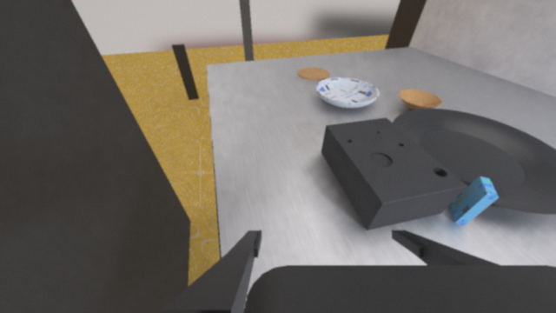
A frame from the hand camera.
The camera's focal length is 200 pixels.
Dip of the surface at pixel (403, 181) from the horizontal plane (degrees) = 0
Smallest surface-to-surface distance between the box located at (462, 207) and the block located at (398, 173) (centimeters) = 1.3
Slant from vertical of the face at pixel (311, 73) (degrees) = 90
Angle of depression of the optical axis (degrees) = 42
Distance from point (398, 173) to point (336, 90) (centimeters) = 33.6
